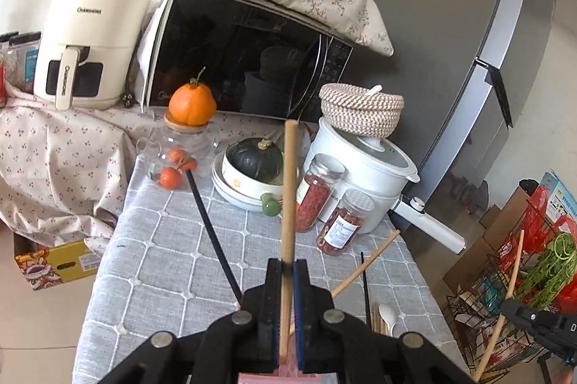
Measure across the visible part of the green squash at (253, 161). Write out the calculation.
Physical span ≈ 7.7 cm
Edge pixels: (247, 176), (264, 139)
Span in pixels = sqrt((264 - 247)^2 + (176 - 139)^2) = 41 px
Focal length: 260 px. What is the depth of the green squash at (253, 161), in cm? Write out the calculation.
Depth = focal length * physical span / span in pixels = 260 * 7.7 / 41 = 48.8 cm
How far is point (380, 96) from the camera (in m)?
0.410
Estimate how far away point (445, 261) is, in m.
1.213
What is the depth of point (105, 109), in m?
0.418
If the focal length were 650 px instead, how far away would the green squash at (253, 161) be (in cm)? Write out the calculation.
Depth = focal length * physical span / span in pixels = 650 * 7.7 / 41 = 122.1 cm
